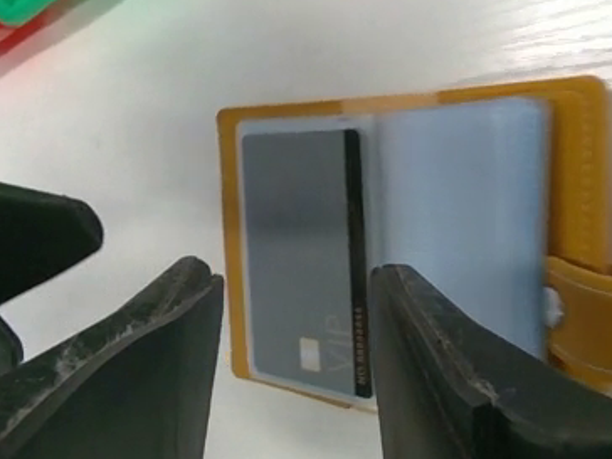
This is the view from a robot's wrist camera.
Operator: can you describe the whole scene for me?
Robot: an open yellowish-brown wallet or card holder lies on a whitish surface, with a grey card marked vip in a clear sleeve on one side. dark gripper fingers come in from the bottom, and another dark shape pokes in from the left. a bit of something green and red shows in the top left corner.
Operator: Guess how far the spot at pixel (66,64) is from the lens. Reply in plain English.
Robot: Looking through the camera, the spot at pixel (66,64) is about 35.5 cm away.
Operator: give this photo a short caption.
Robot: a gripper over an open tan card holder with a grey vip card inside.
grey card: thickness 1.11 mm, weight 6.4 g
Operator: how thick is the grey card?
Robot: 1.11 mm
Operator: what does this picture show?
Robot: a black gripper reaching toward an open tan holder with a grey vip card in it, lying on a pale surface.
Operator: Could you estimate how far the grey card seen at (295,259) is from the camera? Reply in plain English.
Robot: In camera coordinates, the grey card seen at (295,259) has a depth of 24.9 cm.
